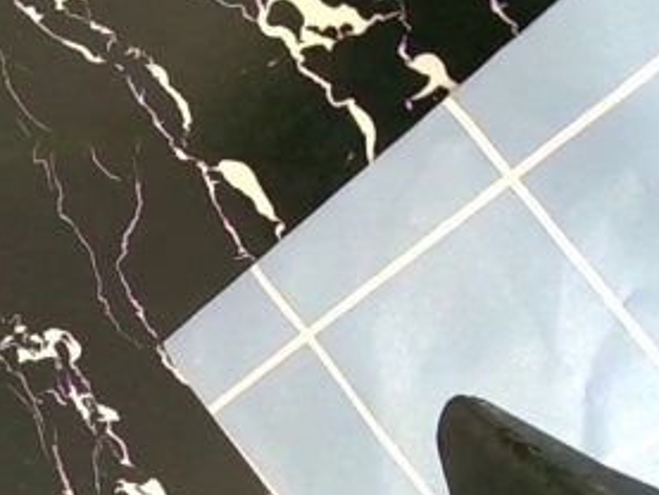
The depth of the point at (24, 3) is 32.6 centimeters.
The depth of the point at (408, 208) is 28.8 centimeters.
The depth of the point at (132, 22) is 31.3 centimeters.
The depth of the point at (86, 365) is 34.1 centimeters.
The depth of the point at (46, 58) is 32.7 centimeters.
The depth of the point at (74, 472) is 35.2 centimeters.
